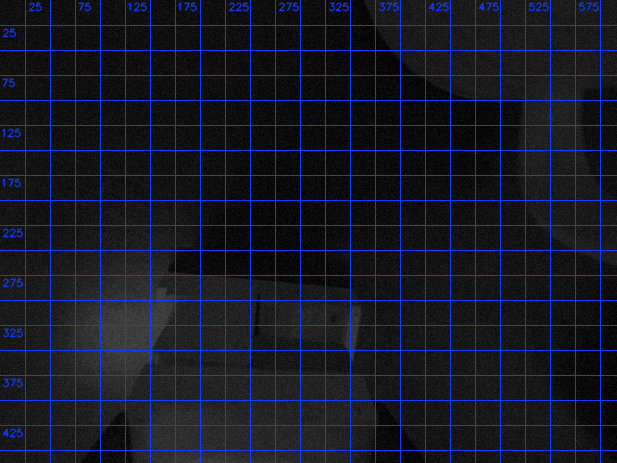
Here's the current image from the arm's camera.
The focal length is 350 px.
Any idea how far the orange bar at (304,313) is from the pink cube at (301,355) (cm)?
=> 1.2cm.
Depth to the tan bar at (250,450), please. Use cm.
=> 8.4cm.
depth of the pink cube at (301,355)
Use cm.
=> 11.0cm.
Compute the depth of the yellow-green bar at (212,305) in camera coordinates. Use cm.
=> 11.0cm.
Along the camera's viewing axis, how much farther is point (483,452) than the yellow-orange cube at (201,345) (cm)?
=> 7.0cm.
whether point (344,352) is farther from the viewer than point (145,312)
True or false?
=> False.
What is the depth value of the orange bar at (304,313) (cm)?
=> 11.4cm.
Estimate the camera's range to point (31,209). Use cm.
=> 12.0cm.
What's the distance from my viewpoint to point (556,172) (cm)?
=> 11.7cm.
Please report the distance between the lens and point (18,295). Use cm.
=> 12.9cm.
